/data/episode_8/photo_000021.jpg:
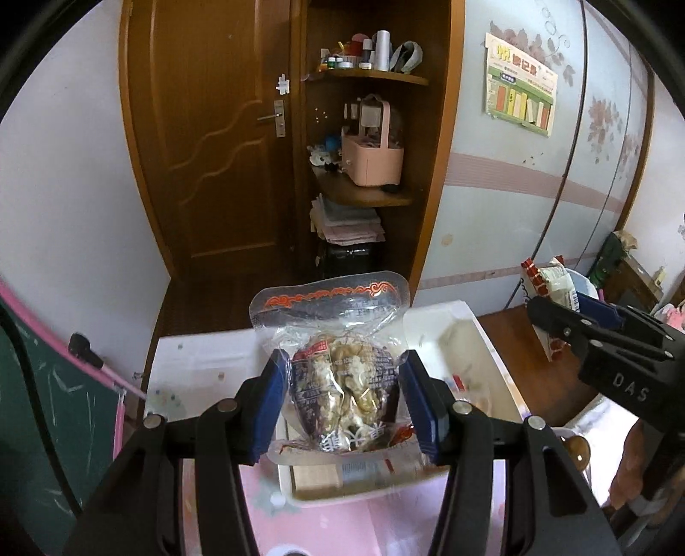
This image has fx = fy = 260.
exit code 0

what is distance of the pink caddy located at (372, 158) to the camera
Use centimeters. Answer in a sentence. The pink caddy located at (372, 158) lies at roughly 80.1 centimetres from the camera.
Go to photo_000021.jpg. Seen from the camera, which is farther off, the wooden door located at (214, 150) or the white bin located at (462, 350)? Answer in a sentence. Looking at the wooden door located at (214, 150) and the white bin located at (462, 350), the one further back is the wooden door.
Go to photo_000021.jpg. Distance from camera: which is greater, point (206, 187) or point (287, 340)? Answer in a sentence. Between point (206, 187) and point (287, 340), the more distant from the lens is point (206, 187).
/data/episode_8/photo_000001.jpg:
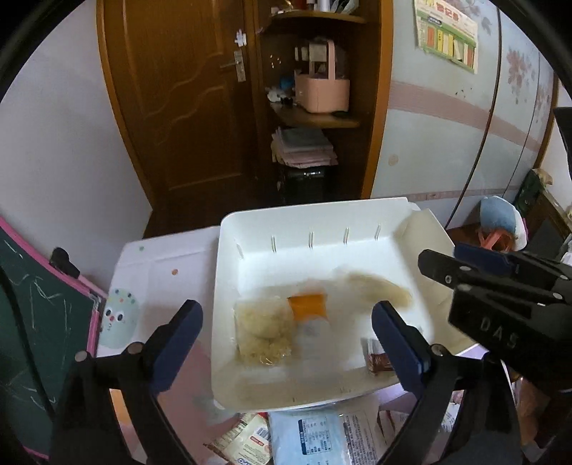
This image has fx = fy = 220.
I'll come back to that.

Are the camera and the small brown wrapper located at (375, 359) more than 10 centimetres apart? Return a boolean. True
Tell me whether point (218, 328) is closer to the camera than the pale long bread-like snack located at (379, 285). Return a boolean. True
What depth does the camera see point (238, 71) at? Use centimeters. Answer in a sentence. Looking through the camera, point (238, 71) is about 89.7 centimetres away.
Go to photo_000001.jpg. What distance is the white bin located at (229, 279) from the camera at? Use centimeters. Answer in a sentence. The camera's distance to the white bin located at (229, 279) comes out to 26.9 centimetres.
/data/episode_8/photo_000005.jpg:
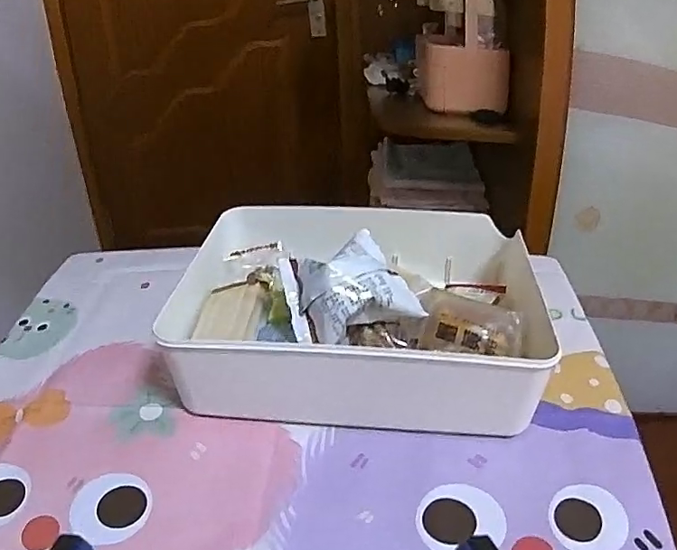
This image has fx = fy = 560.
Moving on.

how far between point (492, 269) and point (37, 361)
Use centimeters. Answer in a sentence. Point (492, 269) and point (37, 361) are 50.0 centimetres apart.
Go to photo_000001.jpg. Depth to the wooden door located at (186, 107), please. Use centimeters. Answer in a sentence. The z-distance from the camera to the wooden door located at (186, 107) is 98.7 centimetres.
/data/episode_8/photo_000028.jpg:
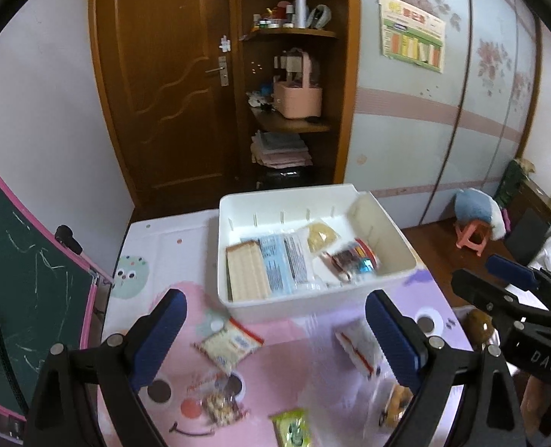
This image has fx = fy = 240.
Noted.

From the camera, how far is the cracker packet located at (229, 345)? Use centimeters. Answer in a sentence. The z-distance from the camera to the cracker packet located at (229, 345) is 30.3 centimetres.
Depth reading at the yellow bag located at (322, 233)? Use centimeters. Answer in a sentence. The estimated depth of the yellow bag located at (322, 233) from the camera is 46.0 centimetres.
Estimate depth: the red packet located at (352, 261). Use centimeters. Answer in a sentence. The photo places the red packet located at (352, 261) at a depth of 41.5 centimetres.
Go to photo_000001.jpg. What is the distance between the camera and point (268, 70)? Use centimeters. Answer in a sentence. The depth of point (268, 70) is 91.3 centimetres.
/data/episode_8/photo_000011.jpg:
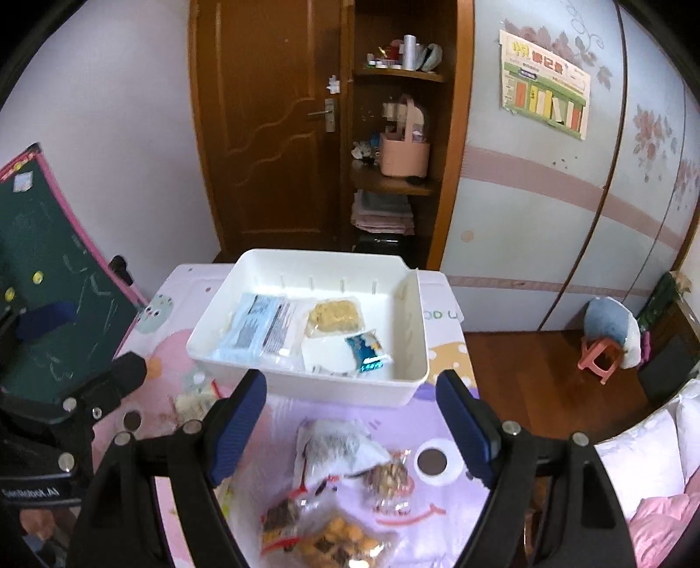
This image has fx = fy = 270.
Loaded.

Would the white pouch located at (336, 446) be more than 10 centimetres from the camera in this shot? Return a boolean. True
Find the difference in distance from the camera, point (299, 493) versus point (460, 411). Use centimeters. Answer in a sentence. Point (299, 493) sits deeper in the scene than point (460, 411), by 14.6 centimetres.
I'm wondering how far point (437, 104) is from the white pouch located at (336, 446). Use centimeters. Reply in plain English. Straight-line distance, the white pouch located at (336, 446) to point (437, 104): 96.5 centimetres.
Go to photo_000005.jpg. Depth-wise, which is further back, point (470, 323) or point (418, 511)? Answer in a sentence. Of point (470, 323) and point (418, 511), the one sitting further away is point (470, 323).
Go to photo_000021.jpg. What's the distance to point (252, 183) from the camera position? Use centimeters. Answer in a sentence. Point (252, 183) is at a depth of 120.8 centimetres.
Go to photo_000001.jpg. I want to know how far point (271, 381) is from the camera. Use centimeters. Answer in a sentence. The range from the camera to point (271, 381) is 22.4 centimetres.
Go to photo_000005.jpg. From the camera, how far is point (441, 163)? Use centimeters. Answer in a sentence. The photo places point (441, 163) at a depth of 144.1 centimetres.
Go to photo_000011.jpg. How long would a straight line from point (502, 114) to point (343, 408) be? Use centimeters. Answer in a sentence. As the crow flies, point (502, 114) to point (343, 408) is 90.5 centimetres.
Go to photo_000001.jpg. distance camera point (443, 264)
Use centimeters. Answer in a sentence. The distance from the camera to point (443, 264) is 11.3 centimetres.
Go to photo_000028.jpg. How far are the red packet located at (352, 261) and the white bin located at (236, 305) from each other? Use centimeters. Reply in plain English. Straight-line distance, the red packet located at (352, 261) to the white bin located at (236, 305): 23.3 centimetres.
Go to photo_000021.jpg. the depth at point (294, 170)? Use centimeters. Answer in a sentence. The distance from the camera to point (294, 170) is 120.0 centimetres.
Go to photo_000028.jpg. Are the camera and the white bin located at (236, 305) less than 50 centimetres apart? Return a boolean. True
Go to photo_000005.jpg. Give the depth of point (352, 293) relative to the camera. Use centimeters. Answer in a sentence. The distance between the lens and point (352, 293) is 41.0 centimetres.
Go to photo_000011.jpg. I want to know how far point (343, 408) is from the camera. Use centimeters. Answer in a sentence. Seen from the camera, point (343, 408) lies at a depth of 34.0 centimetres.
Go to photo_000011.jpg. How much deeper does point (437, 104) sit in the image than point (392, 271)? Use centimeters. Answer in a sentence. The range offset of point (437, 104) beyond point (392, 271) is 21.5 centimetres.
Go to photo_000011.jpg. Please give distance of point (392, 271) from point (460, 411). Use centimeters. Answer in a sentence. Point (460, 411) lies at a distance from point (392, 271) of about 39.5 centimetres.
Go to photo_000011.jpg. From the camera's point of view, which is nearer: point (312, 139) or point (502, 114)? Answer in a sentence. Comparing point (312, 139) and point (502, 114), the smaller distance from the camera belongs to point (502, 114).
